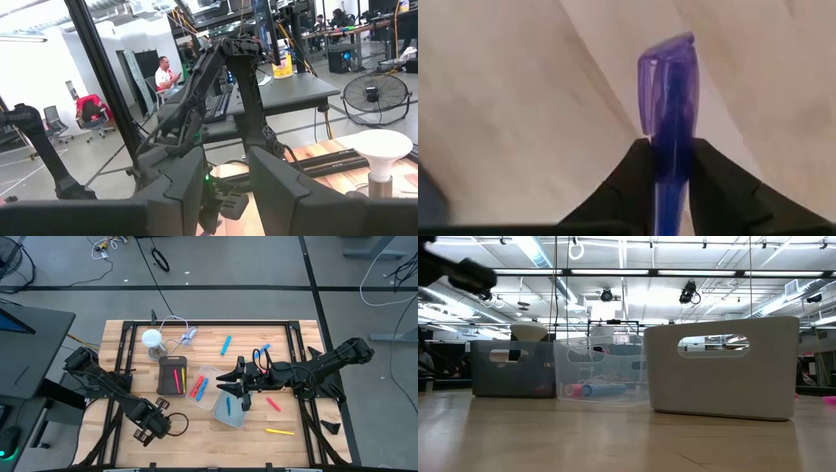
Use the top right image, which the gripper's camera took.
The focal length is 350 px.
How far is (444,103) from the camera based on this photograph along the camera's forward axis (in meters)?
0.180

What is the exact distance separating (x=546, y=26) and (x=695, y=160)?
0.109 m

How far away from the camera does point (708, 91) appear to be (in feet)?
0.579

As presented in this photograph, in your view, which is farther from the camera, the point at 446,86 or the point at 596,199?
the point at 446,86

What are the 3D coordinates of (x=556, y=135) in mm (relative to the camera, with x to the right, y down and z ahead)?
(-36, 9, 184)

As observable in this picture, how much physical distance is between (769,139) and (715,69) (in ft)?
0.160

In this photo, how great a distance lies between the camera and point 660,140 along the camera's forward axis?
0.312 feet

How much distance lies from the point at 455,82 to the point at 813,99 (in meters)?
0.182

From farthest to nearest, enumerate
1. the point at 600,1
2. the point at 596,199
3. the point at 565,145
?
the point at 565,145
the point at 600,1
the point at 596,199

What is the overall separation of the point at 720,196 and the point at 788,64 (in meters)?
0.124

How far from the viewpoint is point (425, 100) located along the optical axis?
179 mm

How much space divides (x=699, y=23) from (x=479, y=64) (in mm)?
109

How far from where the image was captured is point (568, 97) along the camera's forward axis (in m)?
0.178

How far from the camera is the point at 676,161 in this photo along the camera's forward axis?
0.098m

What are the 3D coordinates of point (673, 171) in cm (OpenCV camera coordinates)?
(1.3, 1.5, 9.9)

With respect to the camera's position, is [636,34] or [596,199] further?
[636,34]

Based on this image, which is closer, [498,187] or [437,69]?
[437,69]

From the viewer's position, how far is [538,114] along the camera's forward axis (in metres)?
0.181

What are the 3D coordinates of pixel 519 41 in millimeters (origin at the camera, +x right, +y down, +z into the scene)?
(-52, -37, 169)

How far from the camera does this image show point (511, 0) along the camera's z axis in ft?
0.535

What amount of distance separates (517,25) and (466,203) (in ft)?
0.335

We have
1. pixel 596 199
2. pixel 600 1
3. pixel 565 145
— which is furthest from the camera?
pixel 565 145

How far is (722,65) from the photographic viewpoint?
0.566 feet
